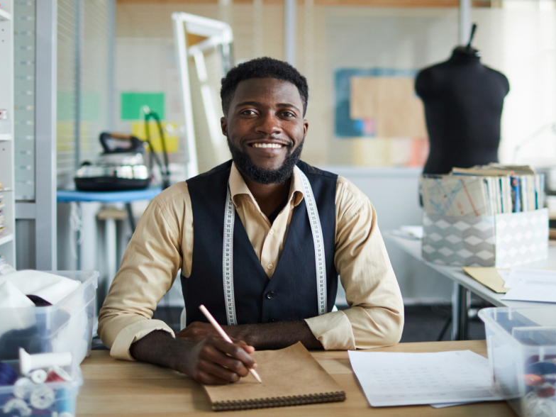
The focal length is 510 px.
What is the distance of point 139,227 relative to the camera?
4.43 feet

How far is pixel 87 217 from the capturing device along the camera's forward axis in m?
3.00

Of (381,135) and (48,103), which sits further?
(381,135)

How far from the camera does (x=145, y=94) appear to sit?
3903 mm

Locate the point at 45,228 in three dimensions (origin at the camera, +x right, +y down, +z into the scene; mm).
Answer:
(-947, 80, 2106)

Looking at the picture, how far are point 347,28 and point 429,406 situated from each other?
357 centimetres

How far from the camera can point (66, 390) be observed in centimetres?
72

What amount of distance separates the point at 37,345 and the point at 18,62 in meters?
1.60

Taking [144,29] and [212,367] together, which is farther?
[144,29]

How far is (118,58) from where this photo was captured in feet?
12.7

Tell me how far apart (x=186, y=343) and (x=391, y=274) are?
580 mm

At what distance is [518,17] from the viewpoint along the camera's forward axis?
398 centimetres

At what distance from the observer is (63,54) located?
3017mm

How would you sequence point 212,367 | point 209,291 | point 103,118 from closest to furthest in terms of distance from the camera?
point 212,367, point 209,291, point 103,118

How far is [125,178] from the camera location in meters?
2.77

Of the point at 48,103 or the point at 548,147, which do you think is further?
the point at 548,147

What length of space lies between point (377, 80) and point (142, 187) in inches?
82.2

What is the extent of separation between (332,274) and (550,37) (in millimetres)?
3616

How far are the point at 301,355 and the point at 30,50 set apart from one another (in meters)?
1.74

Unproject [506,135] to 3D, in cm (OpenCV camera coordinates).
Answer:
(183, -58, 403)

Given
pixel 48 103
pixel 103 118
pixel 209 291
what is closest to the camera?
pixel 209 291

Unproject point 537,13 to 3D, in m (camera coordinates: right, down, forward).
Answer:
(2.07, -1.55, 3.99)

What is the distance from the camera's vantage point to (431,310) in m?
3.82
